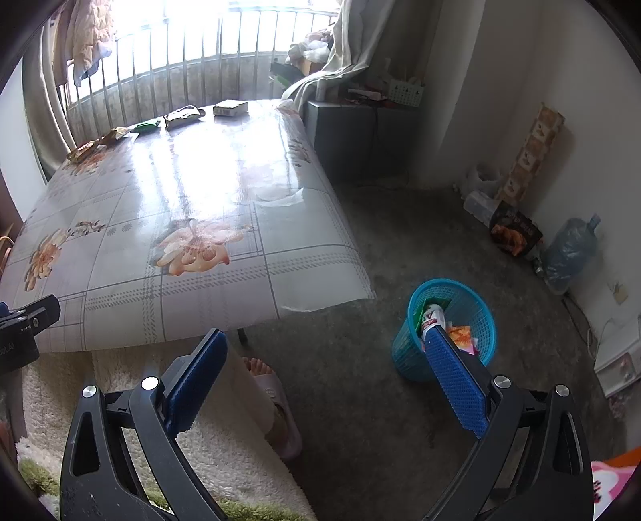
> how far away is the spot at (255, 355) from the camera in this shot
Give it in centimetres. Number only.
62.4
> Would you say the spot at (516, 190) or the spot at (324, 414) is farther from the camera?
spot at (516, 190)
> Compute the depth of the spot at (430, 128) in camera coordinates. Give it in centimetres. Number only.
104.8
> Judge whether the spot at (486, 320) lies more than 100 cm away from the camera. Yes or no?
No.
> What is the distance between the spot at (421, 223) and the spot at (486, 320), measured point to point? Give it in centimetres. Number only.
60.3
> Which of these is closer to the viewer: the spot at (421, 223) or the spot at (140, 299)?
spot at (140, 299)
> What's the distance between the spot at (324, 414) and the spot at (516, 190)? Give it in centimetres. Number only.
145.0
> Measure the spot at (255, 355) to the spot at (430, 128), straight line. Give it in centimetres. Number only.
128.2
